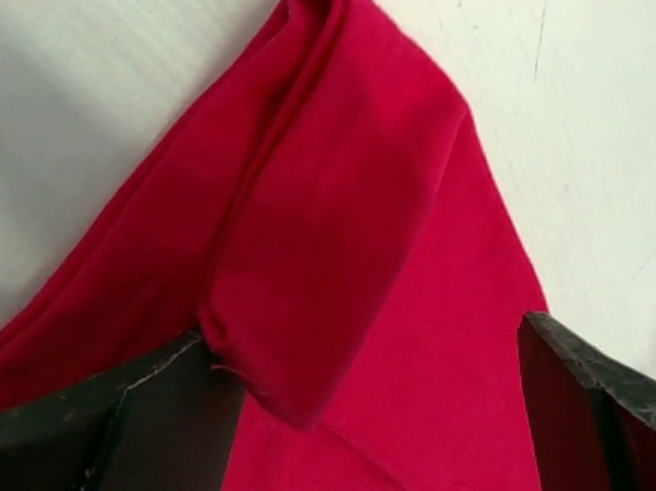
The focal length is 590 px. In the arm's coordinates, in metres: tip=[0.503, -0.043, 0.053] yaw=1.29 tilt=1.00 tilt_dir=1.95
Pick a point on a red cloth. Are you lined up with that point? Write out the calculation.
Red cloth: pixel (316, 217)
Going straight down, the gripper lands at: (377, 321)
Offset right in the image ≈ -0.005 m
Offset up in the image ≈ 0.026 m
Image right, in the arm's axes = (cos(yaw), sin(yaw)) = (cos(1.29), sin(1.29)) = (0.277, 0.961)
Image up, in the arm's axes = (-sin(yaw), cos(yaw)) = (-0.961, 0.277)
Move = offset right * image right + offset up * image up = -0.005 * (0.277, 0.961) + 0.026 * (-0.961, 0.277) = (-0.026, 0.002) m
Goal = tip + move = (0.503, -0.043) + (-0.026, 0.002) = (0.477, -0.041) m
Distance to move = sqrt((-0.026)^2 + 0.002^2) = 0.026 m
Lined up (within 0.02 m)? 0.026 >= 0.02, so no
